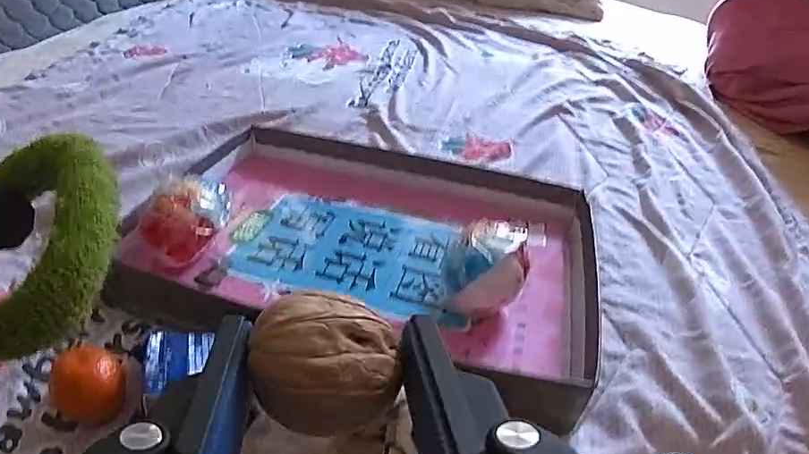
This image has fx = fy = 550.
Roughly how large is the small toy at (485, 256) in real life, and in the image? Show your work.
Physical size ≈ 5.8 cm
Opposite edges: (485, 220), (485, 317)
Size in pixels = 317 - 220 = 97 px
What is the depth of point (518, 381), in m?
0.244
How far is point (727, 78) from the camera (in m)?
0.729
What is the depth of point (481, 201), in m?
0.447
